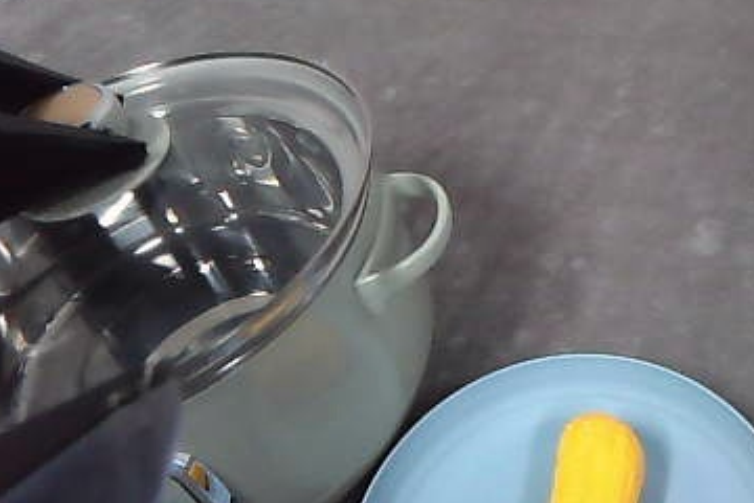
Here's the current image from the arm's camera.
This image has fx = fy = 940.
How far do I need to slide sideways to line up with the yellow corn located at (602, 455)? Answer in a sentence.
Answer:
To be in line with the yellow corn located at (602, 455), the fingertips should slide 4.0 cm to the right.
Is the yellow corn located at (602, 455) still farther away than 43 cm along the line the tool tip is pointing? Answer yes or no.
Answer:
No.
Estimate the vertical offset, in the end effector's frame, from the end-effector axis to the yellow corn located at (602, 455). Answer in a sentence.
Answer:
In the gripper's frame, the yellow corn located at (602, 455)'s up/down displacement from the approach line is 18.5 cm down.
